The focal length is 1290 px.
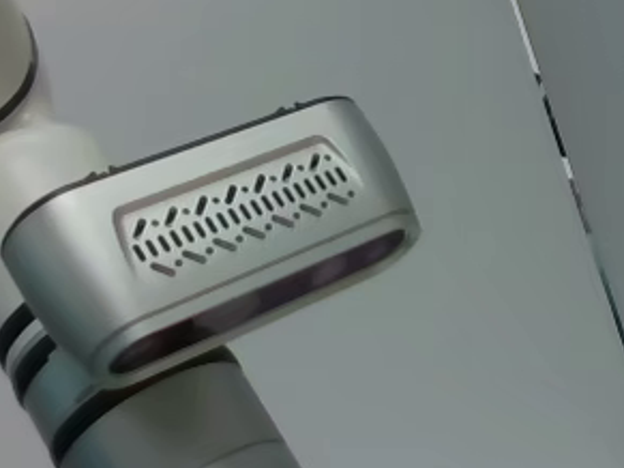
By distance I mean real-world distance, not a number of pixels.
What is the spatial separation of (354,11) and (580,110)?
0.588 ft

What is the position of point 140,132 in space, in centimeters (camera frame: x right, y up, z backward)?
(-11.4, 6.8, -88.5)

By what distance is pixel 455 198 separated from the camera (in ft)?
3.097

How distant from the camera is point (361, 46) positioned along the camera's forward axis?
0.937 m

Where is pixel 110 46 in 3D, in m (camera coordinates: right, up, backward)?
(-0.134, 0.126, -0.887)

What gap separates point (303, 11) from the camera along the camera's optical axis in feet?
3.041

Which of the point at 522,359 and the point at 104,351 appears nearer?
the point at 104,351

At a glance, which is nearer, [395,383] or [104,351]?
[104,351]

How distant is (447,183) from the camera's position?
0.943 meters

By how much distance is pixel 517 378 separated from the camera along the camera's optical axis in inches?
37.08

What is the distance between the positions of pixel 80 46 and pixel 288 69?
0.463 feet

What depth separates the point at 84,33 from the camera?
0.882m

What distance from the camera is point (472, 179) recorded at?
37.37 inches

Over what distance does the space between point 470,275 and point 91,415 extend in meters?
0.579

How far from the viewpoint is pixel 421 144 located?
94.1 cm

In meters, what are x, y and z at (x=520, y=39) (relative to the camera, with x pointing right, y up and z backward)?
(0.157, 0.148, -0.971)

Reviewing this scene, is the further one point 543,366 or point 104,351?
point 543,366

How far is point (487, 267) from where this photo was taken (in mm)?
945

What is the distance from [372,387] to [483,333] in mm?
93

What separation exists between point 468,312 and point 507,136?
136mm

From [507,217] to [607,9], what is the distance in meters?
0.176
